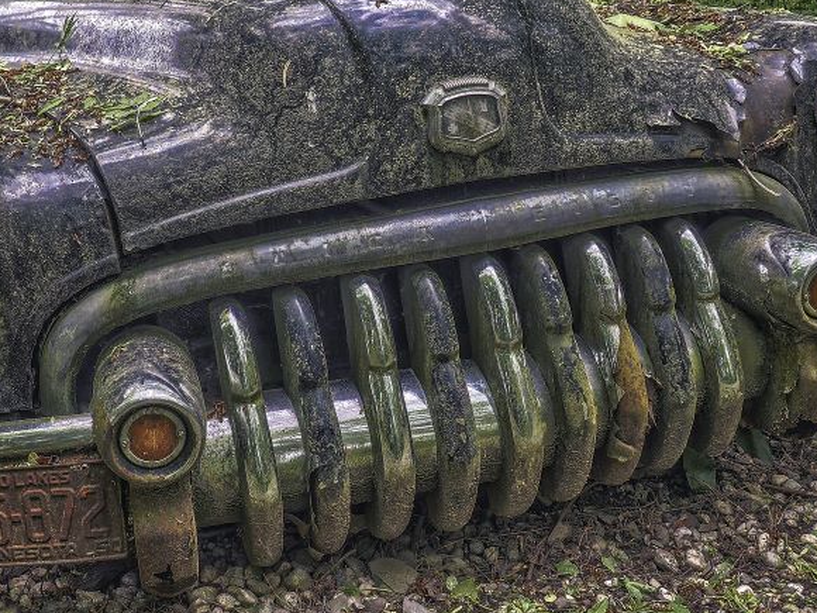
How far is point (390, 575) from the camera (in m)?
2.479
